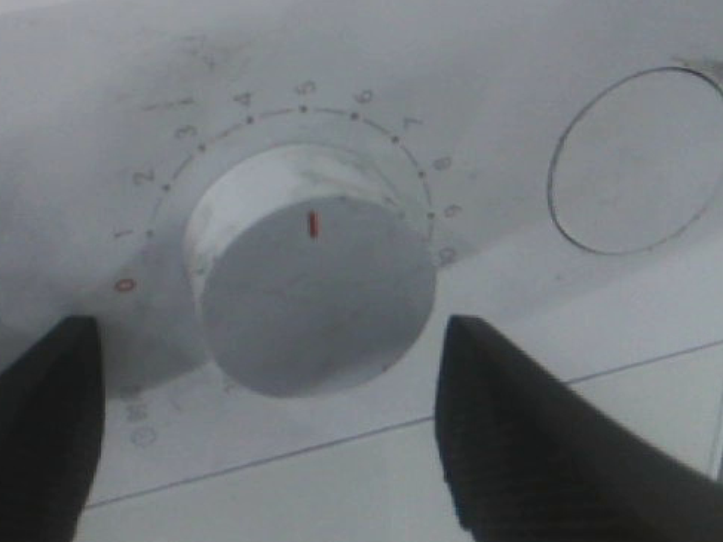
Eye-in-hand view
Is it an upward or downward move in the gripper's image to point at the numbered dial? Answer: Move the hand up.
